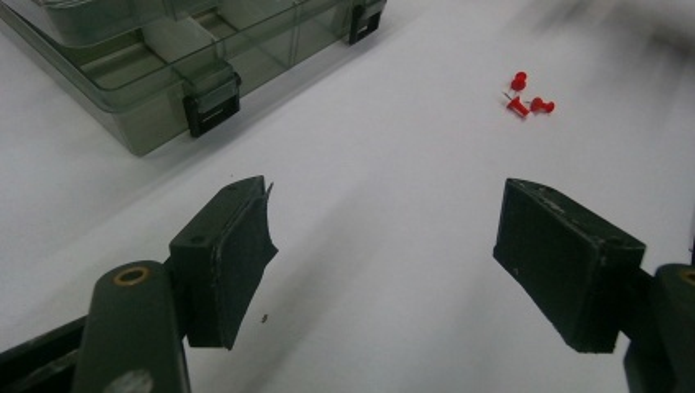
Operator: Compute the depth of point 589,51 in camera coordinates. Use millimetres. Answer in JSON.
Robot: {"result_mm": 291}
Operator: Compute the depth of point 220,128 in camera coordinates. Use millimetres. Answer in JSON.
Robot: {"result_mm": 174}
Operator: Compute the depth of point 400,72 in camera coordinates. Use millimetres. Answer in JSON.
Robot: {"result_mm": 226}
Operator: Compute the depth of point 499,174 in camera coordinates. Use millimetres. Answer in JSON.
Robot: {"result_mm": 199}
